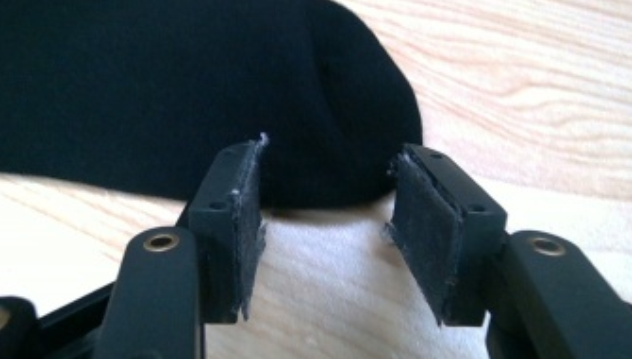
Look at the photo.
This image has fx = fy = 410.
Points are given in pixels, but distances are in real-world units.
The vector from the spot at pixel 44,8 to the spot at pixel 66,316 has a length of 12.9 cm.
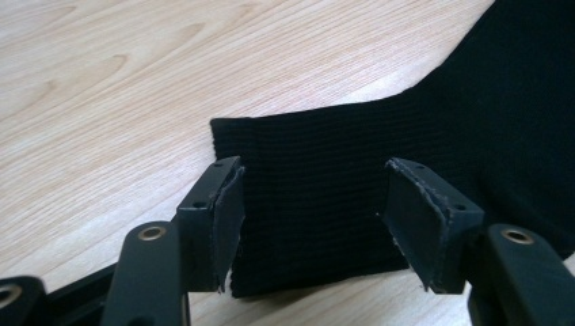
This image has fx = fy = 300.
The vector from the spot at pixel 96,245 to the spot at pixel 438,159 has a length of 15.5 cm.
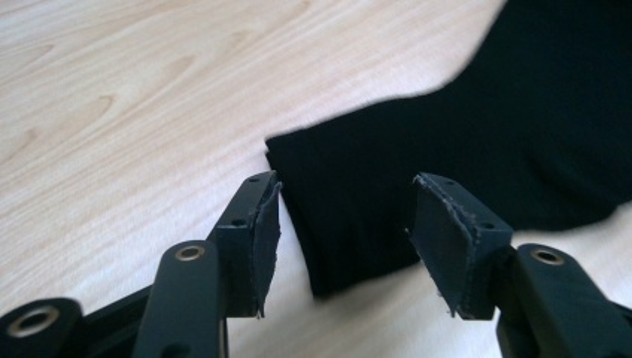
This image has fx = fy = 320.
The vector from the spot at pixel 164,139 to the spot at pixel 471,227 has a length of 15.2 cm.
